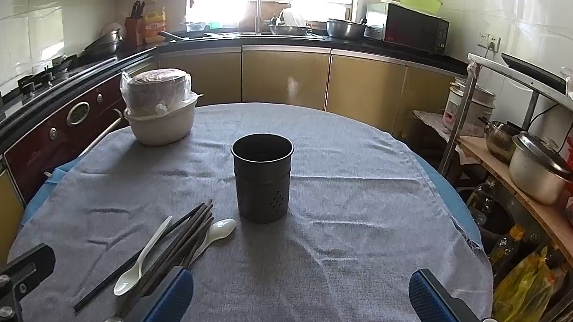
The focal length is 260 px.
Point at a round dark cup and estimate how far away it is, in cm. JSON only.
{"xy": [262, 177], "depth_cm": 31.2}
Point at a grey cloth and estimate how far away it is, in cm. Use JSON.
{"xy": [337, 253], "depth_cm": 32.7}
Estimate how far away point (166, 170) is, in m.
0.448
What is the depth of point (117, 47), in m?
1.078
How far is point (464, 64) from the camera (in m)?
1.206
